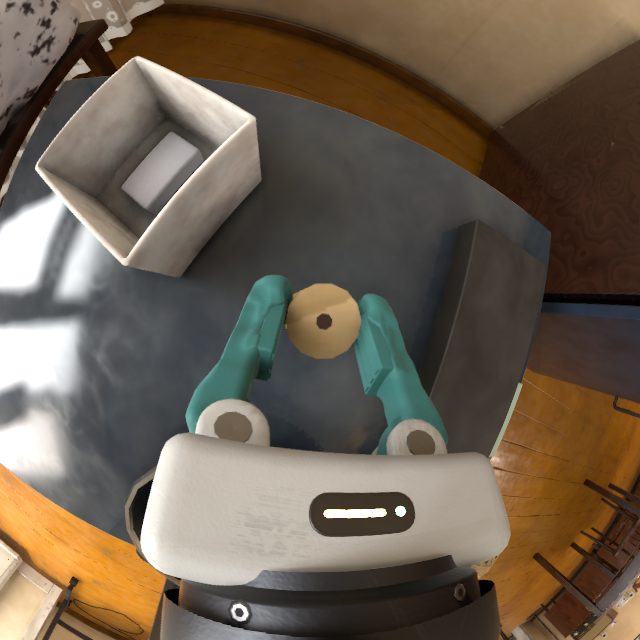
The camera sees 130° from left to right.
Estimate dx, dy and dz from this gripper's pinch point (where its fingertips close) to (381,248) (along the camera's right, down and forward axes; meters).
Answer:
(0.041, -0.043, 0.060)

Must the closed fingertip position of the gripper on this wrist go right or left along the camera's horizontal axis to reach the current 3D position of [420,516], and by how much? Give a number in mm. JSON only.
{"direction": "right", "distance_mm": 18}

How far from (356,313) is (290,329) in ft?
0.088

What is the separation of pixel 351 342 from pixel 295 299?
2.8 centimetres

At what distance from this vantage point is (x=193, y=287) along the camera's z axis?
0.166m

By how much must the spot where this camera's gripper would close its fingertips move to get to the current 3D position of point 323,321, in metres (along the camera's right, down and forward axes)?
(0.001, 0.006, -0.013)

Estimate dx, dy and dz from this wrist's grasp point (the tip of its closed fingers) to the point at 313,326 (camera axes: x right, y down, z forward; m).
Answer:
(-0.003, 0.008, -0.013)

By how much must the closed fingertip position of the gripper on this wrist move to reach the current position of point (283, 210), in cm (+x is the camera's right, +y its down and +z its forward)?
(-2.4, -6.5, 4.9)

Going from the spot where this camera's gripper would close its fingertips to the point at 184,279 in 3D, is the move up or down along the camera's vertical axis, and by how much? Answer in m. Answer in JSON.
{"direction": "up", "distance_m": 0.020}

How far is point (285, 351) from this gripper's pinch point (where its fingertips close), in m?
0.065

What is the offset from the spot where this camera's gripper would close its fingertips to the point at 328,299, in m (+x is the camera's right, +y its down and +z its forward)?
(0.003, -0.002, -0.013)

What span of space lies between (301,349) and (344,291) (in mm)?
28

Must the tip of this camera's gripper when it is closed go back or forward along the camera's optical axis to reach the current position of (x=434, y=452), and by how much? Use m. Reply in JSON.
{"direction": "back", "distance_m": 0.055}

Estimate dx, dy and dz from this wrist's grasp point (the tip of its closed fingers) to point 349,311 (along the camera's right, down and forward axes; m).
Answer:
(0.011, 0.002, -0.012)

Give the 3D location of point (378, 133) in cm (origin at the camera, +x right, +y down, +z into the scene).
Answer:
(4.4, -14.0, 17.7)

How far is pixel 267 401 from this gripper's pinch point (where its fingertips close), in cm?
8.8

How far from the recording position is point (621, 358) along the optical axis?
0.267m

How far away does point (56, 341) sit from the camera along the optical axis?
0.150 m

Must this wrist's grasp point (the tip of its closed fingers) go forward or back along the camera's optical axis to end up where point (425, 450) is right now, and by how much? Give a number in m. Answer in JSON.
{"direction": "back", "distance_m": 0.055}

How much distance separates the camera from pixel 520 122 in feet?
1.725
